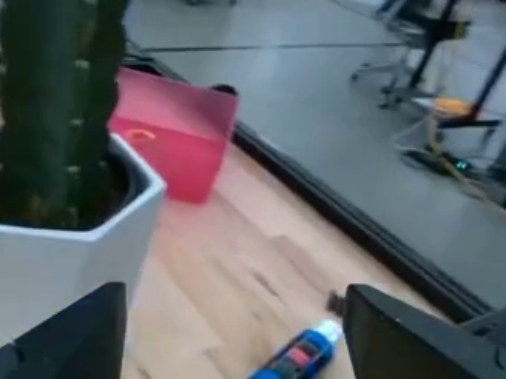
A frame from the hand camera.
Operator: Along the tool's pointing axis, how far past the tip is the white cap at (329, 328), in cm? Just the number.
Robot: 25.3
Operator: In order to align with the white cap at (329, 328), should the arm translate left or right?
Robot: right
